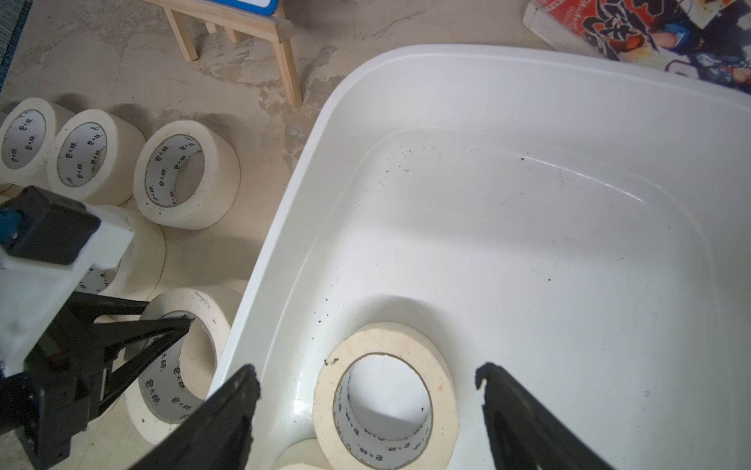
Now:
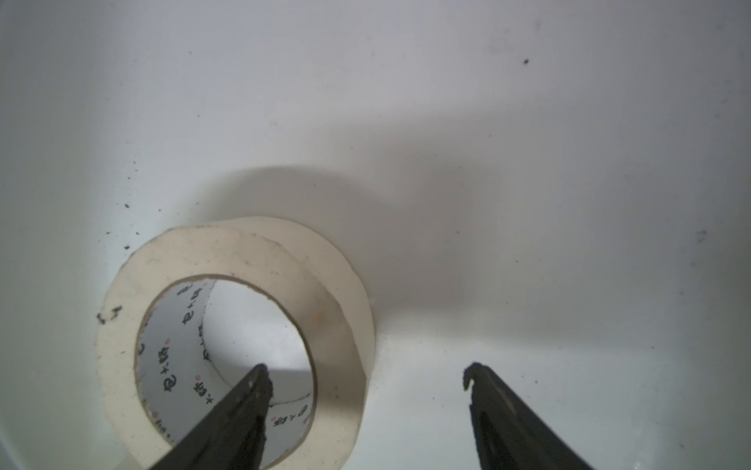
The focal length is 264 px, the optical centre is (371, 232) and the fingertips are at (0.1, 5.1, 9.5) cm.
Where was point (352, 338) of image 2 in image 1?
[453, 404]
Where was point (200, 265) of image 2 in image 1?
[385, 348]
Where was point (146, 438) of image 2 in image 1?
[329, 435]
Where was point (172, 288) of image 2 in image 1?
[366, 356]
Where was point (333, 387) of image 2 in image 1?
[441, 428]
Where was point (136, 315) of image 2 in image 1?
[345, 365]
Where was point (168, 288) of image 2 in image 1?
[365, 355]
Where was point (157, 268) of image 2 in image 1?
[362, 344]
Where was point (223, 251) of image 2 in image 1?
[398, 344]
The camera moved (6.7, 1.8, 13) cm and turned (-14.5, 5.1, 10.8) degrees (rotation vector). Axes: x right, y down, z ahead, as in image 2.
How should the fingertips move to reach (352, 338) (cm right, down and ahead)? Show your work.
Same point in image 1: (453, 404)
Lens distortion: small
Without the rotation = (453, 404) rotated by (14.5, -5.1, -10.8) degrees = (441, 305)
Disparity in x = 441 - 352 = 89 px
Pixels from centre = 441 - 371 = 70 px
Depth = (focal length × move right - pixels from centre × move ahead) / disparity = (264 × 6.7 - 70 × 13) / 89 = (1768.8 - 910) / 89 = 858.8 / 89 = 9.6 cm
Right of the camera ≈ -0.7 cm
Down from the camera ≈ 3.6 cm
Offset = (right, down, depth) - fingertips = (-0.7, 3.6, 9.6) - (0.1, 5.1, 9.5) = (-0.8, -1.5, 0.1) cm
Would closing now pinch that exact spot? maybe
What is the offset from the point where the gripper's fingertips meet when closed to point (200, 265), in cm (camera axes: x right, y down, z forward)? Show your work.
Same point in image 1: (385, 348)
Lens distortion: small
Without the rotation = (385, 348) rotated by (14.5, -5.1, -10.8) degrees = (375, 273)
Disparity in x = 375 - 200 = 175 px
Pixels from centre = 375 - 371 = 4 px
Depth = (focal length × move right - pixels from centre × move ahead) / disparity = (264 × 6.7 - 4 × 13) / 175 = (1768.8 - 52) / 175 = 1716.8 / 175 = 9.8 cm
Right of the camera = (x - centre x) × depth / focal length = (200 - 371) × 9.8 / 264 = -6.3 cm
Down from the camera = (y - centre y) × depth / focal length = (265 - 232) × 9.8 / 264 = 1.2 cm
Offset = (right, down, depth) - fingertips = (-6.3, 1.2, 9.8) - (0.1, 5.1, 9.5) = (-6.4, -3.9, 0.3) cm
Would closing now pinch that exact spot? no
